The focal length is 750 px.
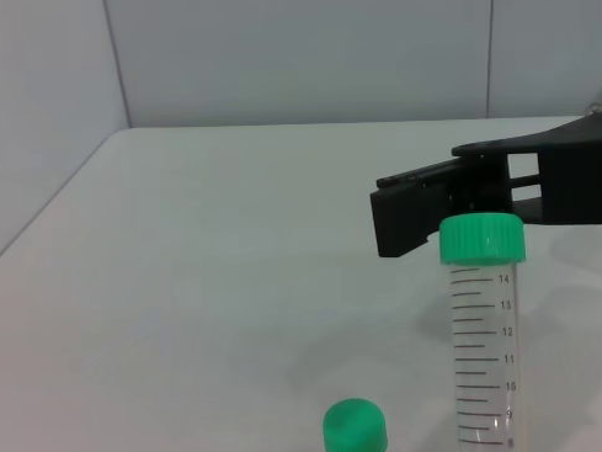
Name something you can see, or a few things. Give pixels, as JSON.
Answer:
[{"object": "tube", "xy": [484, 381]}]

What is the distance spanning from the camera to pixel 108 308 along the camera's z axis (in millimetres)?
507

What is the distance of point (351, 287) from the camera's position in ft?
1.675

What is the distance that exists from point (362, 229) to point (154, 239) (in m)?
0.161

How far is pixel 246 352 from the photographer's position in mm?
458

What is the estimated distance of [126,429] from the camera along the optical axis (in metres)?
0.409

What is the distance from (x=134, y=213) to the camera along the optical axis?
2.042ft

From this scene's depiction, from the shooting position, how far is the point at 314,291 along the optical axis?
1.670ft

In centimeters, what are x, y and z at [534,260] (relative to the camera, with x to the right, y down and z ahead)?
(16.4, 2.4, 52.6)

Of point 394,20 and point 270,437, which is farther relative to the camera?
point 394,20

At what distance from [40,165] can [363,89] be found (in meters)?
0.319

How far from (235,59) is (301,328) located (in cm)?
36.2

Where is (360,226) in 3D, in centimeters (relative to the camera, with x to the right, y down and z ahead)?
(4.6, 0.0, 58.2)

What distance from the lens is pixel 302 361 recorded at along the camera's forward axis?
44.7 cm

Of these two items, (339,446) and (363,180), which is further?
(363,180)

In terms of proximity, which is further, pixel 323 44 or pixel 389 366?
pixel 323 44

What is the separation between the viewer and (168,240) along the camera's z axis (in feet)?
1.906

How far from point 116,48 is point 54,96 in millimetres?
133
